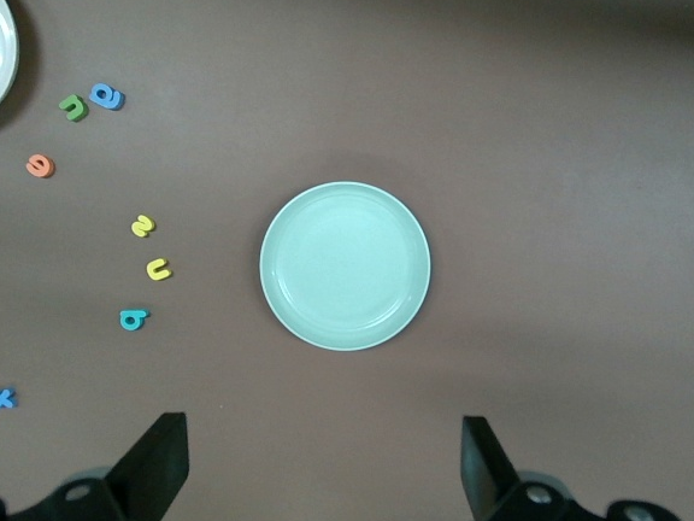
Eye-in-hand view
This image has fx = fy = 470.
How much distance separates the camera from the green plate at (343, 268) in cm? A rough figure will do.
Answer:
56 cm
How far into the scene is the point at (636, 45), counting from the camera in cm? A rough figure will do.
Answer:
53 cm
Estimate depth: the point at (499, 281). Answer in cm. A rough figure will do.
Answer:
57 cm
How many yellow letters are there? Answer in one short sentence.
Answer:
There are two yellow letters.
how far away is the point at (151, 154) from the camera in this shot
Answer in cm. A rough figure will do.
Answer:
55 cm
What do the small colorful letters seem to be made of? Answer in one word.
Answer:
Plastic
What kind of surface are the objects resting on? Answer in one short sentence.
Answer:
They are resting on a plain, flat, brownish-grey surface.
